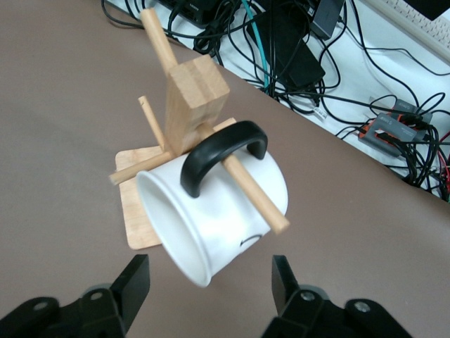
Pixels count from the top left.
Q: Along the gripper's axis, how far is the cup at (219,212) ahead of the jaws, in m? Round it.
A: About 0.01 m
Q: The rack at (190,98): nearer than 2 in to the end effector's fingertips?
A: No
